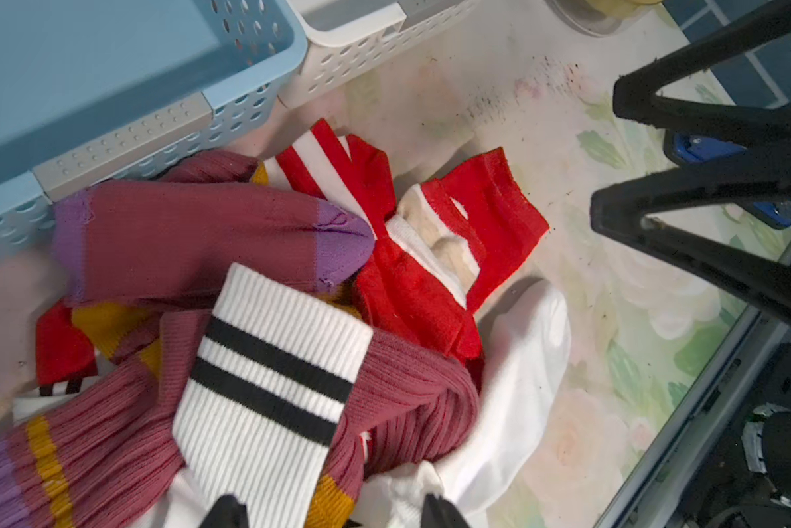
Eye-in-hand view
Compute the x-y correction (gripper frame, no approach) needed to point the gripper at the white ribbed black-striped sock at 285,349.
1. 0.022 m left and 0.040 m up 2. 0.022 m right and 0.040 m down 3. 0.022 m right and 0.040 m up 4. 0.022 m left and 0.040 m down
4
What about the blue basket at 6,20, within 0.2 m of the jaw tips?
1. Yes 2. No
2
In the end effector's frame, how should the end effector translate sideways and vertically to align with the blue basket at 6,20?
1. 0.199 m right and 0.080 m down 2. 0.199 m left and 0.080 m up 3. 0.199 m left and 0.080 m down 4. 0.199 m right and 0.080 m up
2
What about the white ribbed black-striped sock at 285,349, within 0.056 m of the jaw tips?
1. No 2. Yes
1
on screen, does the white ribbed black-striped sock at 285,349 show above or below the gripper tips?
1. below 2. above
2
